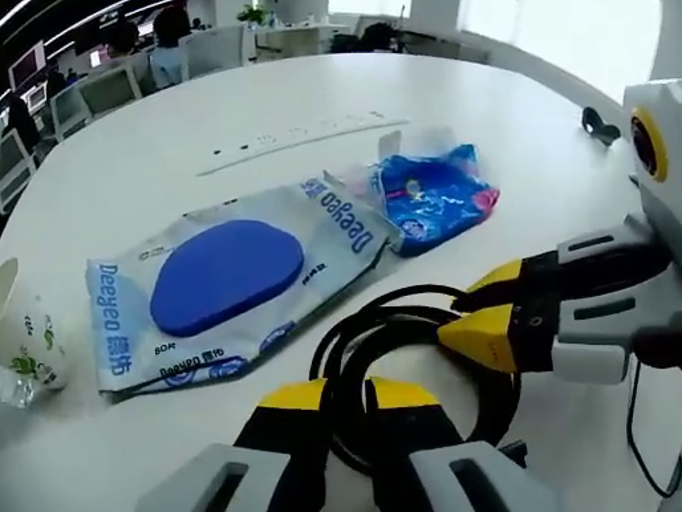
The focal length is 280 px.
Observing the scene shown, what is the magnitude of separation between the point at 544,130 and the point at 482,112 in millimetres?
169

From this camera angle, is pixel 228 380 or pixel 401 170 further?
pixel 401 170

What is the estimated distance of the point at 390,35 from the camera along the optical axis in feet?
6.00

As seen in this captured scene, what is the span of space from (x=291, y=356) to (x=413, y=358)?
70 mm

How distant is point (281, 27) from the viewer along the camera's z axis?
7.336 feet

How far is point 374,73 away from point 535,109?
1.530ft

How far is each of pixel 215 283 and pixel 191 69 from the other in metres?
1.82

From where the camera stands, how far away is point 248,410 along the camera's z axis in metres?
0.13

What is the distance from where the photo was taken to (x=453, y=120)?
39.3 centimetres

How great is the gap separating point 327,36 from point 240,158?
302.5 cm

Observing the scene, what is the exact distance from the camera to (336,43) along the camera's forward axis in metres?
2.00

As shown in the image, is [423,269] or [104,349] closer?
[104,349]

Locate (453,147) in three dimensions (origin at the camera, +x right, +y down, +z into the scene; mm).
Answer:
(109, -106, 244)

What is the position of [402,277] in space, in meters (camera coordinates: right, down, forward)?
(0.042, 0.015, 0.190)

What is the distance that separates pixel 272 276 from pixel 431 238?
11.8 centimetres

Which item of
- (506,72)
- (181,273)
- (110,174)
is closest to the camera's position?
(181,273)

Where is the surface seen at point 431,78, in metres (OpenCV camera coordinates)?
(0.233, -0.455, 0.591)

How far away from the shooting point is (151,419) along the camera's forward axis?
0.12 metres

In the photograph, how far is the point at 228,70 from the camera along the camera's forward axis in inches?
24.69

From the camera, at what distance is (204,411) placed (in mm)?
125

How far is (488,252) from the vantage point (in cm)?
20.9

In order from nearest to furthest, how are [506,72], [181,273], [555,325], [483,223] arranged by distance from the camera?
[555,325] → [181,273] → [483,223] → [506,72]

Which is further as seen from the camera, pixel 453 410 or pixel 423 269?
pixel 423 269
